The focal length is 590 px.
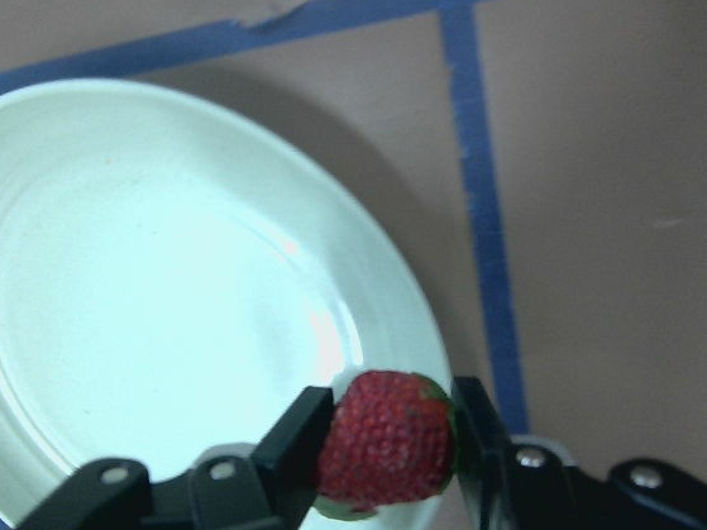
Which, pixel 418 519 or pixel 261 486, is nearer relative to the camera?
pixel 261 486

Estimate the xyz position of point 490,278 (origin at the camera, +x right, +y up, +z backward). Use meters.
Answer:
(0.042, -0.004, -0.184)

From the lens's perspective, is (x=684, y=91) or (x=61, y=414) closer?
(x=684, y=91)

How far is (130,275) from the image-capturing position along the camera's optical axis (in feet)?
0.675

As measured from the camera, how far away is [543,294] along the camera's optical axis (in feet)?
0.599

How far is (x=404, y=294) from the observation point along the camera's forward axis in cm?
17.6

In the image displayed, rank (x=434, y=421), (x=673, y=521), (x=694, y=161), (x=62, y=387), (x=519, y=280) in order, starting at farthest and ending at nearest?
(x=62, y=387)
(x=519, y=280)
(x=694, y=161)
(x=434, y=421)
(x=673, y=521)

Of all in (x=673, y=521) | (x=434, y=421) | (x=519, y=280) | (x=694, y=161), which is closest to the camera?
(x=673, y=521)

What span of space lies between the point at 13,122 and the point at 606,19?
0.171m

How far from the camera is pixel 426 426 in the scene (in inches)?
5.40

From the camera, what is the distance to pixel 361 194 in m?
0.183

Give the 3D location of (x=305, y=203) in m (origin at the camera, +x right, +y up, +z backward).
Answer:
(-0.014, 0.018, -0.175)

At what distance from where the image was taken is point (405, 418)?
0.138 metres

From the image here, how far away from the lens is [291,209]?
17.9 cm

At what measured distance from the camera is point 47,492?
0.238 metres

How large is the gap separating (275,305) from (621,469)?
0.395 feet

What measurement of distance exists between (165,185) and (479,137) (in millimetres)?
99

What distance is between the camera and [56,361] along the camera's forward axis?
22.5 centimetres

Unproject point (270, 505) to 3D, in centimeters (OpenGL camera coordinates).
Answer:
(-1.4, -4.1, -10.0)

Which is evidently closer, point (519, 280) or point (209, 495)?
point (209, 495)

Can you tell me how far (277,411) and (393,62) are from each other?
0.125 m

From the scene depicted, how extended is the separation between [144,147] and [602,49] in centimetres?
13.4

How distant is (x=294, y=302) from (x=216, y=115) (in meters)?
0.066
